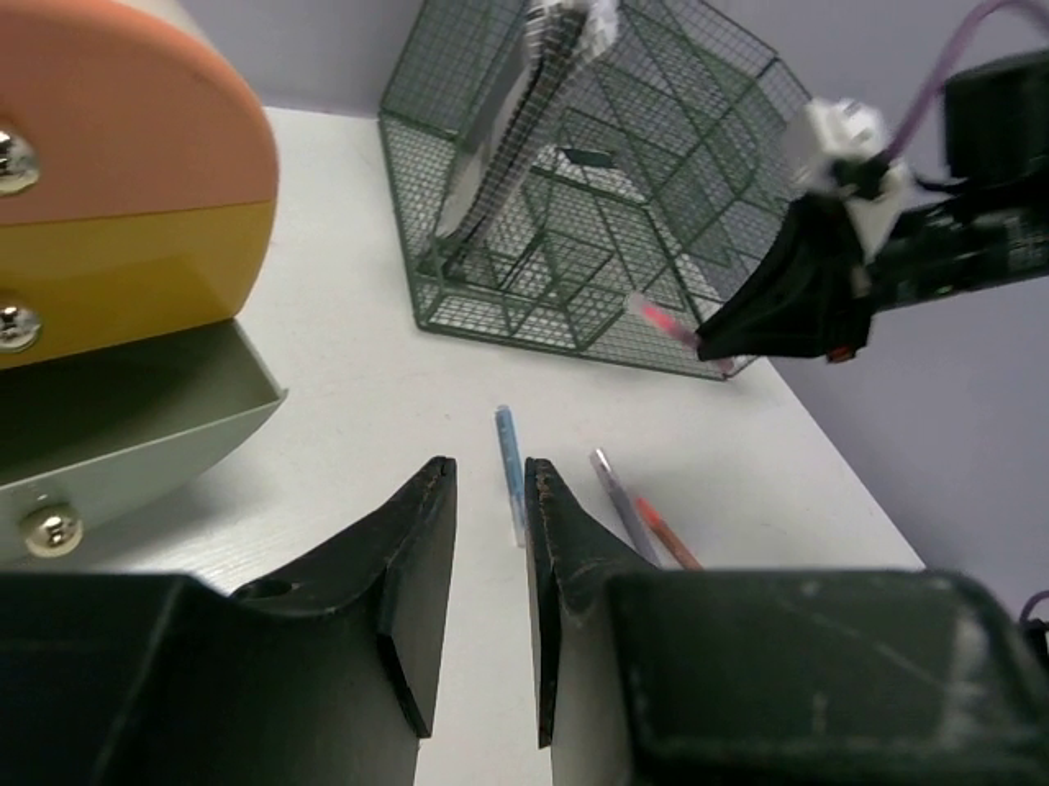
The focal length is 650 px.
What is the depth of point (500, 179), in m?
0.510
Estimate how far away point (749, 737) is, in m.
0.029
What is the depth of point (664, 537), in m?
0.546
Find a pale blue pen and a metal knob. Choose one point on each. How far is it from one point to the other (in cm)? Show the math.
Pale blue pen: pixel (504, 421), depth ≈ 52.4 cm
Metal knob: pixel (53, 531), depth ≈ 26.8 cm
Gap in the image plane ≈ 19.0 cm
Depth gap = 52.4 − 26.8 = 25.6 cm
Straight-line distance = √(gap in the image plane² + depth gap²) = √(19.0² + 25.6²) = 31.9 cm
